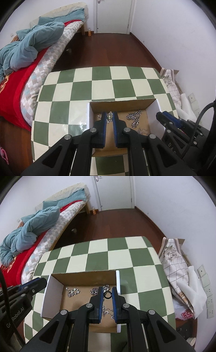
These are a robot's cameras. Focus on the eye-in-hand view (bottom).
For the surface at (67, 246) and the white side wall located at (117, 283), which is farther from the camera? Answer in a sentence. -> Looking at the surface at (67, 246) and the white side wall located at (117, 283), the one further back is the surface at (67, 246).
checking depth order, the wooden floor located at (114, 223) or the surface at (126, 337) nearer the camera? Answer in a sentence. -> From the camera's viewpoint, the closer of the wooden floor located at (114, 223) and the surface at (126, 337) is the surface at (126, 337).
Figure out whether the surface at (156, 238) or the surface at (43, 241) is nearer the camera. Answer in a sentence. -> The nearer to the camera, of the surface at (43, 241) and the surface at (156, 238), is the surface at (43, 241).
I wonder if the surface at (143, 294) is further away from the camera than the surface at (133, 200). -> nope
